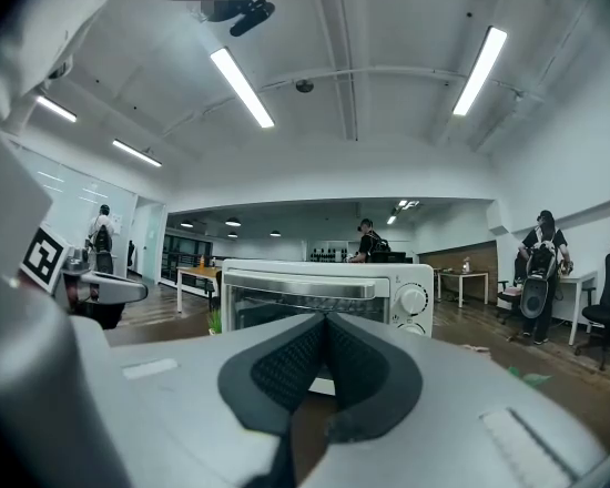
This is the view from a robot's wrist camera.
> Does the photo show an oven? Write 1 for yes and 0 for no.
1
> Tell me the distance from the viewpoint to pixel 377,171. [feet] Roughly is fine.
Relative to the camera, pixel 377,171 sits at a depth of 8 feet.
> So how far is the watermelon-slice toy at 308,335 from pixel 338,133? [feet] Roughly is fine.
I can't answer that: there isn't a watermelon-slice toy in the photo.
